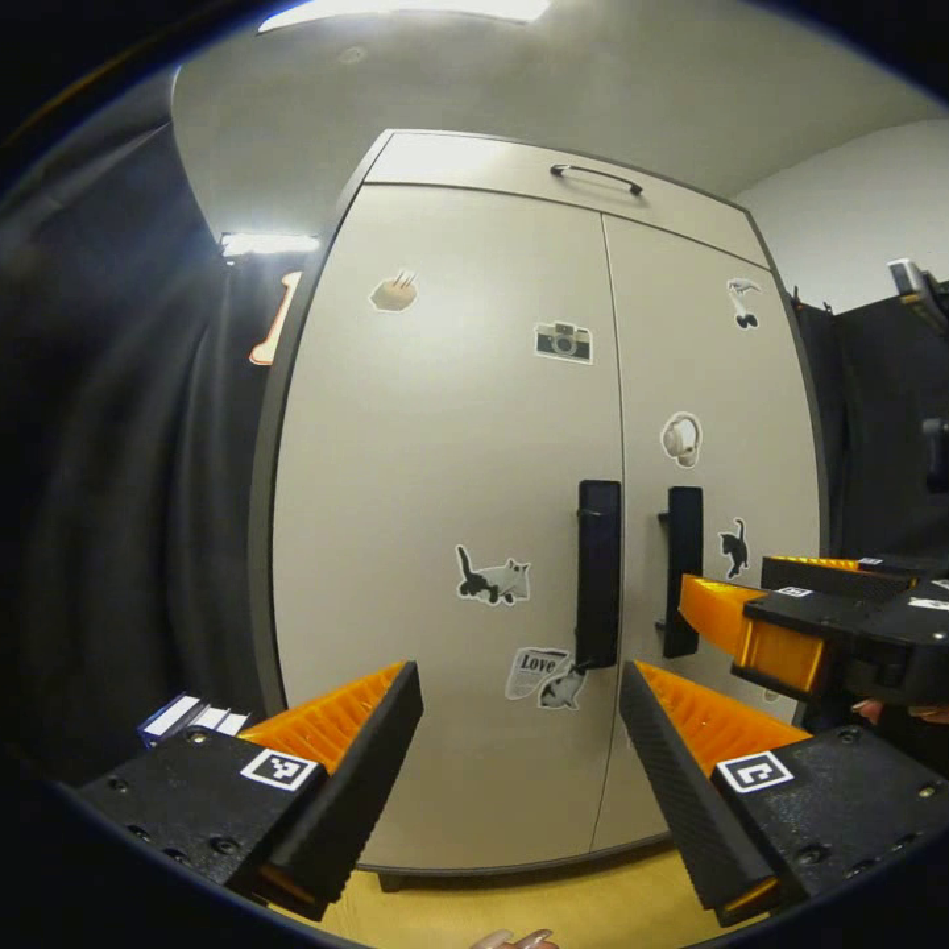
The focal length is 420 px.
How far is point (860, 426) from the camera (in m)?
0.956
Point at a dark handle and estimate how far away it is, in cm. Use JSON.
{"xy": [599, 492], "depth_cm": 26.9}
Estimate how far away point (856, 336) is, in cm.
95.7
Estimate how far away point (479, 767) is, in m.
0.254
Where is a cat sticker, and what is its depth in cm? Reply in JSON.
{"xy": [500, 584], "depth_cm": 28.1}
